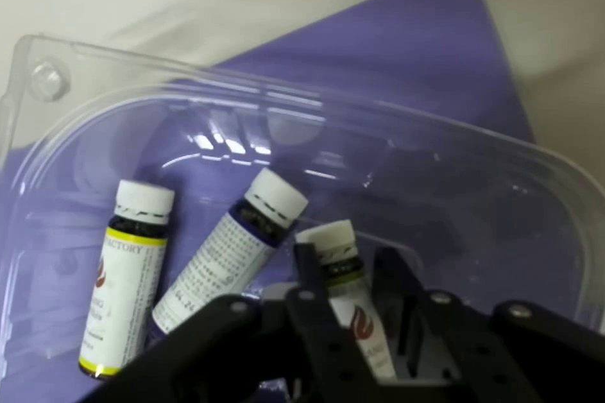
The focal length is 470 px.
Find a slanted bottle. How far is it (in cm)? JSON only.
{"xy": [222, 267], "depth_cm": 18.0}
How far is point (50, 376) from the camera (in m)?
0.212
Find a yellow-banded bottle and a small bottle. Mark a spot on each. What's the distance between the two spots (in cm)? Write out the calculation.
Yellow-banded bottle: pixel (126, 281), depth: about 18.4 cm
Small bottle: pixel (364, 326), depth: about 17.0 cm
Gap across the image: about 9.1 cm
Depth gap = 18.4 - 17.0 = 1.4 cm
Total distance = sqrt(gap across the image^2 + depth gap^2) = sqrt(9.1^2 + 1.4^2) = 9.2 cm
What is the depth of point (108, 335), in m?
0.187
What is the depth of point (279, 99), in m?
0.188
